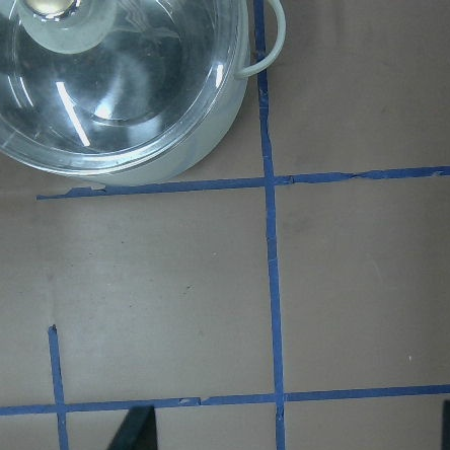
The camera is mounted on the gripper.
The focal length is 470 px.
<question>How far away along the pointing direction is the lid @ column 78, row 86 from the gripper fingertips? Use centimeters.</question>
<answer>30.3</answer>
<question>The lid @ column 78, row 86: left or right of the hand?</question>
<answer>left</answer>
